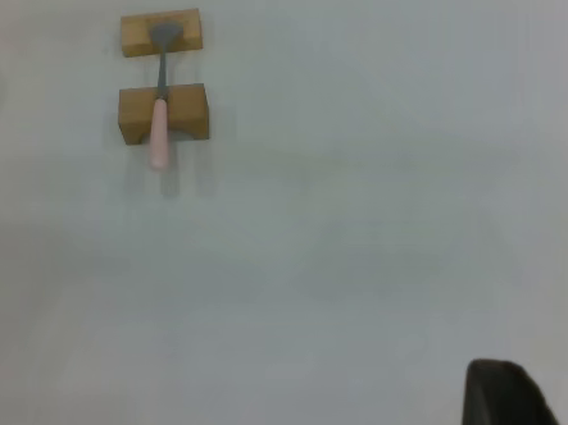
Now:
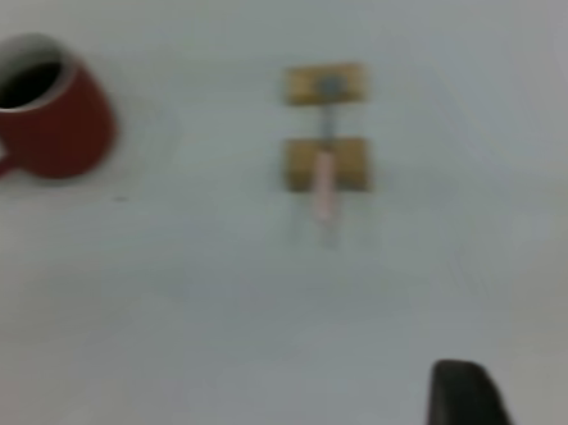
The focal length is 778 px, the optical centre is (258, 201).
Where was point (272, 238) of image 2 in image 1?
[111, 193]
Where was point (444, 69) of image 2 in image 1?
[277, 14]
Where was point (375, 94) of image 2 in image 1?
[210, 40]
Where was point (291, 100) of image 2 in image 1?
[125, 50]
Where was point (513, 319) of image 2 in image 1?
[352, 252]
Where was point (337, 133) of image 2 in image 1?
[174, 82]
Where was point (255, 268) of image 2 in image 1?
[95, 224]
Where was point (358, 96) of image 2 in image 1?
[193, 43]
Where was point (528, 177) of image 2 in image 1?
[361, 115]
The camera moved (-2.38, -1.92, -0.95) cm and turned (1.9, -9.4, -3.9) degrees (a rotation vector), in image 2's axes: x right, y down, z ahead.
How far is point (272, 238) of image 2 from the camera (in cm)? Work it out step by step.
Same point in image 1: (111, 193)
Lens distortion: small
Corrected for the turn = (111, 193) rotated by (-1.9, 9.4, 3.9) degrees = (240, 213)
Shift in x = 240 - 272 = -32 px
Pixels from centre = 240 - 258 = -18 px
Depth = (focal length * move right - pixels from centre * move ahead) / shift = (778 * (-2.38) - (-18) * (-0.95)) / (-32) = (-1851.64 - 17.1) / (-32) = -1868.74 / (-32) = 58.4 cm
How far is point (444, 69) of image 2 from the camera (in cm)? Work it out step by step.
Same point in image 1: (277, 14)
Lens distortion: small
Corrected for the turn = (277, 14) rotated by (-1.9, 9.4, 3.9) degrees = (418, 44)
Shift in x = 418 - 444 = -26 px
Pixels from centre = 418 - 258 = 160 px
Depth = (focal length * move right - pixels from centre * move ahead) / shift = (778 * (-2.38) - 160 * (-0.95)) / (-26) = (-1851.64 - (-152)) / (-26) = -1699.64 / (-26) = 65.4 cm
